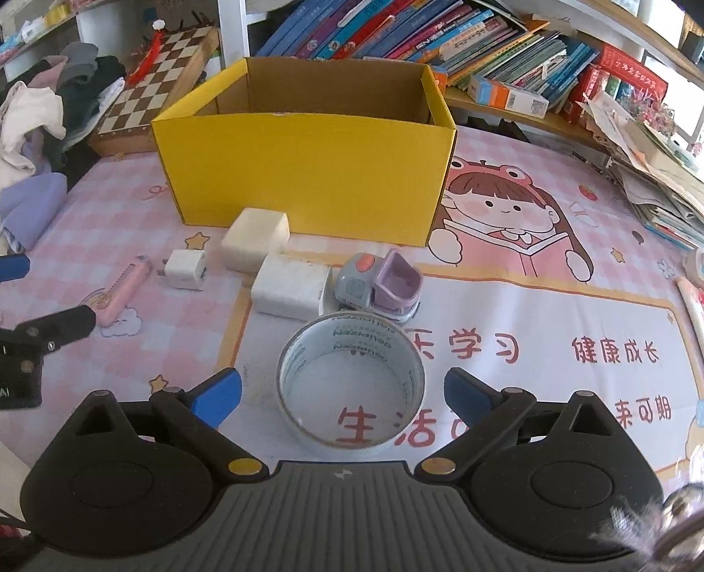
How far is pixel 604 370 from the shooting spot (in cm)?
21.4

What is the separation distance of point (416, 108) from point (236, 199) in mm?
258

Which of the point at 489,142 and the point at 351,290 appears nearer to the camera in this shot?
the point at 351,290

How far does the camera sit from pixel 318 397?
0.675 ft

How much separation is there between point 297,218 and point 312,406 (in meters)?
0.158

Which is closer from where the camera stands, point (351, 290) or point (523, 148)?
point (351, 290)

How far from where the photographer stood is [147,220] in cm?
30.8

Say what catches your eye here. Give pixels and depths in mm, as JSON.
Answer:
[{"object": "white charger block", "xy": [290, 286], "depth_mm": 226}, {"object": "small white plug adapter", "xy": [185, 268], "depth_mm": 237}, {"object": "yellow cardboard box", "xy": [307, 175], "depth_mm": 241}, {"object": "pink checked desk mat", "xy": [185, 352], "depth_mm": 220}, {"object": "cream block", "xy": [255, 237], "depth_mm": 251}]

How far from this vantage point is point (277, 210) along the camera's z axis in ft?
0.886

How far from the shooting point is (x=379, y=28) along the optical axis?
42.5 cm

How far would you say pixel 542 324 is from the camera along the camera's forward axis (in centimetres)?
24.2

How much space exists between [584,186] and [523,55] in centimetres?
26.5

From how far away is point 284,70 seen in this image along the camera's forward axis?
13.54 inches

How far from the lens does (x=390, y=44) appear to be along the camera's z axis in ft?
1.469

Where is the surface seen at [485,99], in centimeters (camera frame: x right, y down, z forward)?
(24.1, -32.6, 44.5)

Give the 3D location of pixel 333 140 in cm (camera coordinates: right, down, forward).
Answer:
(-0.6, -10.7, 21.4)

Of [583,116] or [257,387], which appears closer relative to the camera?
[257,387]

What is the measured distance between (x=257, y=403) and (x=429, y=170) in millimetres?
202
